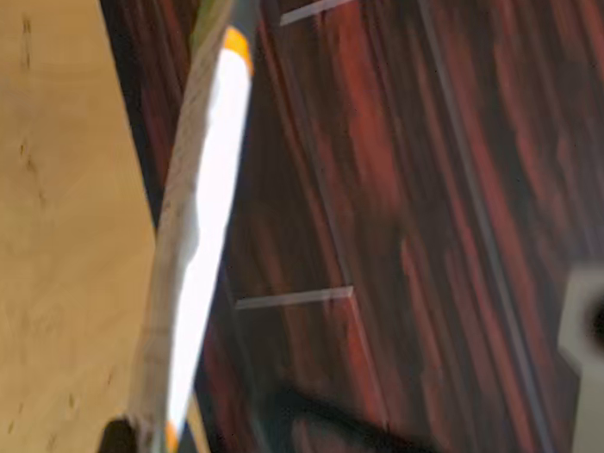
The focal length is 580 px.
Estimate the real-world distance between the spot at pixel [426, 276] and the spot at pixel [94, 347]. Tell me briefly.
Estimated: 268 millimeters.
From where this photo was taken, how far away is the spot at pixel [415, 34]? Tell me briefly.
About 485 millimeters from the camera.
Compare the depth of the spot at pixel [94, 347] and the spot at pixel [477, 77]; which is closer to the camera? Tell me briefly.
The spot at pixel [94, 347] is the nearer one.
